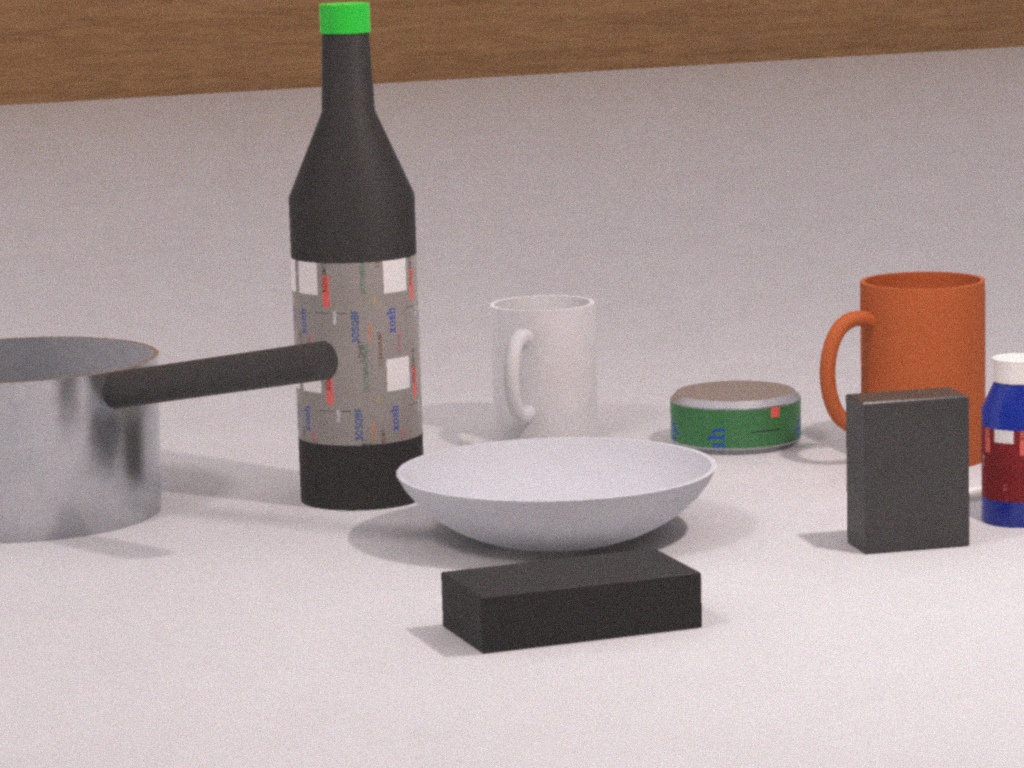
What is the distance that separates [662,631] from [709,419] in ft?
1.496

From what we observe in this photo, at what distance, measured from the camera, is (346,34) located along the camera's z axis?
1.923m

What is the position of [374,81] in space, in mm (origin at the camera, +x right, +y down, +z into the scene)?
(-215, -474, 5077)

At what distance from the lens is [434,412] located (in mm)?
2263

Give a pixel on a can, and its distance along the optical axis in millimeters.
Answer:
[736, 417], 2075 millimeters

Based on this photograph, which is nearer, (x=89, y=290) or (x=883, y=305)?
(x=883, y=305)

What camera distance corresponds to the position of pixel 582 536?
179.5 cm

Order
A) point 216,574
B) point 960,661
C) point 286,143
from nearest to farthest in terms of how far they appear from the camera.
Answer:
point 960,661
point 216,574
point 286,143

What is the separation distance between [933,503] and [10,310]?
1210mm

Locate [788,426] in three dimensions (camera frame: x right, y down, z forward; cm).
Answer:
(17.8, 2.7, 209.1)

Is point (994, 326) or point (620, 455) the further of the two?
point (994, 326)

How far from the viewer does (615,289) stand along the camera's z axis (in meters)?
2.820

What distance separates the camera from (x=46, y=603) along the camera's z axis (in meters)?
1.738

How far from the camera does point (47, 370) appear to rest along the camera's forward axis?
2.035 meters

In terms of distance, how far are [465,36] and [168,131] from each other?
85.1cm

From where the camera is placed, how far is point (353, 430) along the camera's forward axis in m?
1.940

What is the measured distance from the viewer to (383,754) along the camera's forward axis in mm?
1440

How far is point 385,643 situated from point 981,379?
548mm
